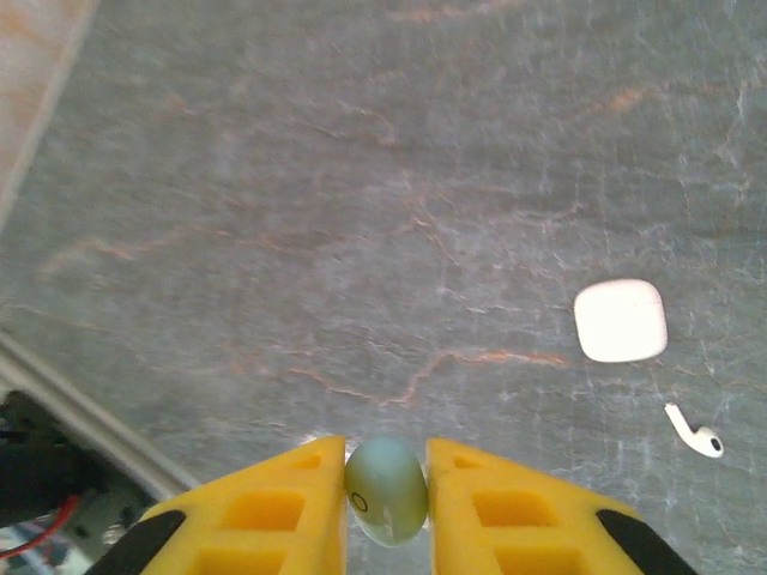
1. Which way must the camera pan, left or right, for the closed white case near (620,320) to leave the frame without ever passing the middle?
left
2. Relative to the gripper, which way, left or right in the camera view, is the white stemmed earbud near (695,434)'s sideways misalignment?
right
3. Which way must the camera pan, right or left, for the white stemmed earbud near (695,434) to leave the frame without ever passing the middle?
left
